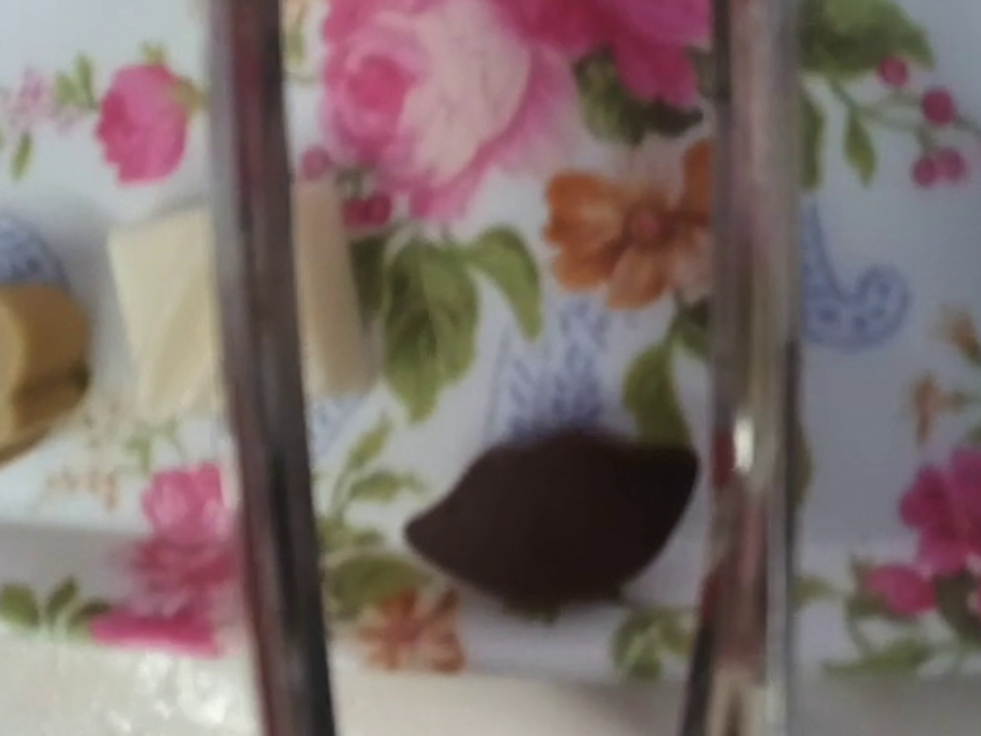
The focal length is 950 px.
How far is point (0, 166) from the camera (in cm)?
12.2
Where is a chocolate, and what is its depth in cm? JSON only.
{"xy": [560, 517], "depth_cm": 10.3}
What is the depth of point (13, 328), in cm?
10.5
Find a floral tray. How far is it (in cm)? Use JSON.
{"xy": [497, 2], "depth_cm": 11.3}
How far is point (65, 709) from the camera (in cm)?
12.8
